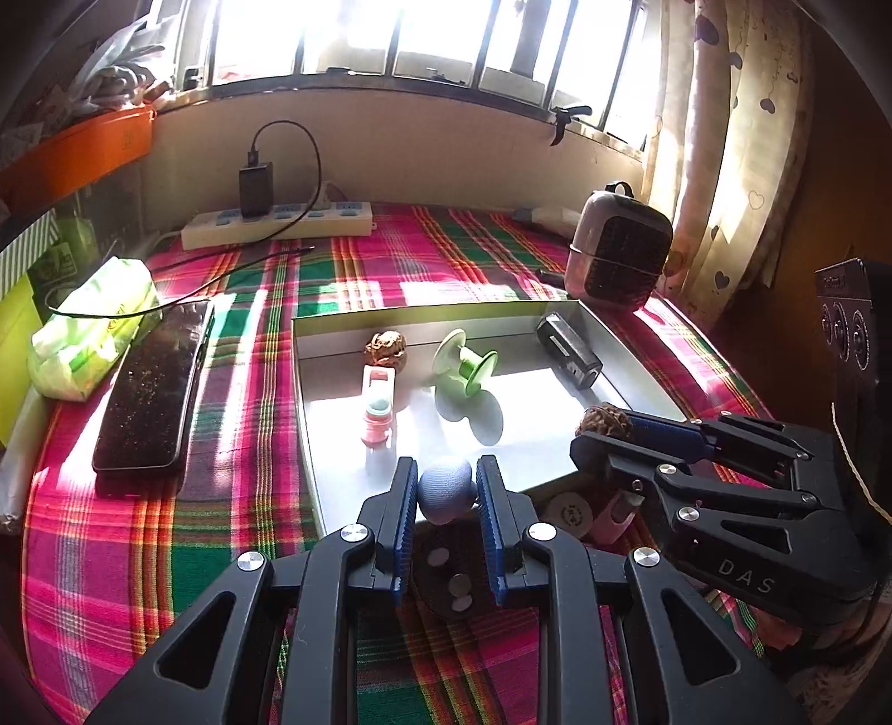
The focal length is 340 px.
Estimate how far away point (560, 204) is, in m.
0.59
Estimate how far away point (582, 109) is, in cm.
44.1
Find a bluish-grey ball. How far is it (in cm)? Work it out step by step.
Pixel: (446, 494)
Opposite edges: (434, 462), (458, 517)
Apparent span = √((458 − 434)² + (517 − 462)²) = 60 px
Physical span ≈ 2.1 cm
Depth = focal length × physical span ÷ apparent span = 340 × 2.1 ÷ 60 = 11.9 cm
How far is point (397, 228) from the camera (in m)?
0.44
